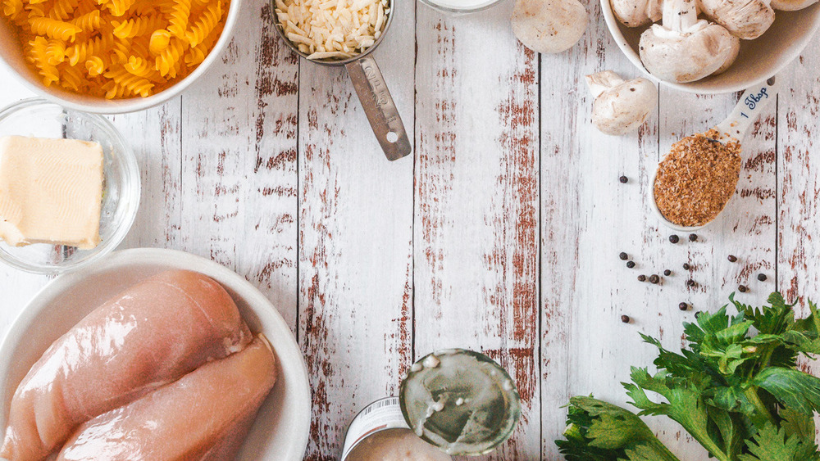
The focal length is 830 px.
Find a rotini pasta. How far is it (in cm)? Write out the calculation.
Pixel: (54, 28)
Edges: (29, 23), (81, 31)
Size in pixels = √((81 - 29)² + (31 - 23)²) = 53 px
Actual size ≈ 2.9 cm
Distance = focal length · actual size / size in pixels = 830 · 2.9 / 53 = 45.4 cm
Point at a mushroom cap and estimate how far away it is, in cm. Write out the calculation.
Pixel: (685, 51)
Edges: (640, 56), (732, 47)
Size in pixels = √((732 - 640)² + (56 - 47)²) = 92 px
Actual size ≈ 5.2 cm
Distance = focal length · actual size / size in pixels = 830 · 5.2 / 92 = 46.9 cm
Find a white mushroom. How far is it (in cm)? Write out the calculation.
Pixel: (621, 102)
Edges: (589, 91), (653, 109)
Size in pixels = √((653 - 589)² + (109 - 91)²) = 66 px
Actual size ≈ 4.1 cm
Distance = focal length · actual size / size in pixels = 830 · 4.1 / 66 = 51.6 cm
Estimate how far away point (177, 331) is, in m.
0.475
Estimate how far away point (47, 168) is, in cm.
47.3
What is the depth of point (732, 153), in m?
0.516
